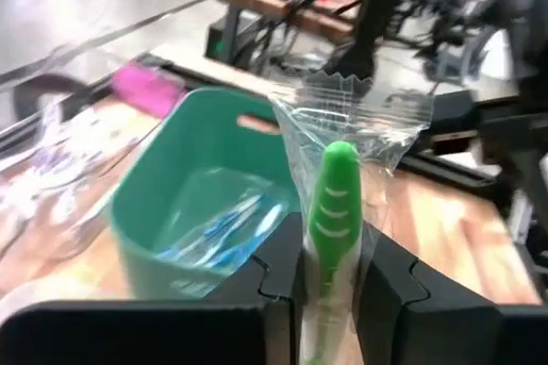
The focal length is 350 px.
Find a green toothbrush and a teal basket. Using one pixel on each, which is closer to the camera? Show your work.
Green toothbrush: at (335, 212), depth: about 7.2 cm
Teal basket: at (202, 145), depth: about 47.7 cm
Depths: 7.2 < 47.7
Closer to the camera: green toothbrush
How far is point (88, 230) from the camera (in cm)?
36.0
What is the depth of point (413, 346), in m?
0.055
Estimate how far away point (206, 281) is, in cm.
24.6
